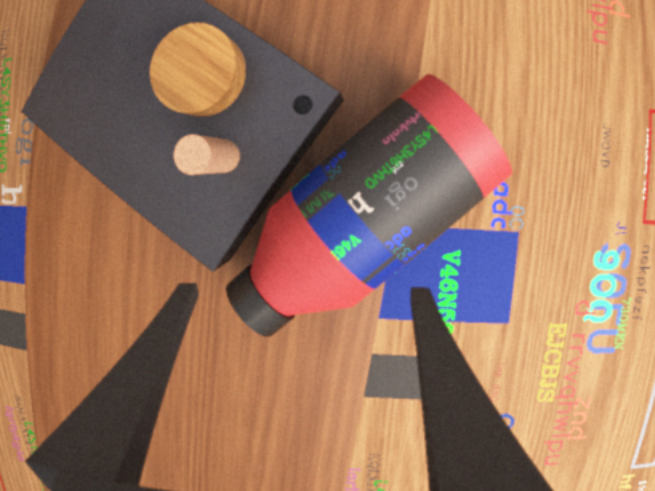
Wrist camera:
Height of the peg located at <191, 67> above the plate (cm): 1.6 cm
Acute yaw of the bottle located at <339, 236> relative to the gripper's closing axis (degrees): 41 deg
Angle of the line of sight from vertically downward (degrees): 11 deg
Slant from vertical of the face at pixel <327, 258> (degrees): 85 deg
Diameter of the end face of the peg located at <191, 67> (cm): 3.7 cm
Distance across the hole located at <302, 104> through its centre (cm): 0.8 cm
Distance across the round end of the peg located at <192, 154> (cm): 1.4 cm
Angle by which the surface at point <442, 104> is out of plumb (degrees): 61 deg
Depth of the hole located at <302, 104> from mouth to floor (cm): 1.1 cm
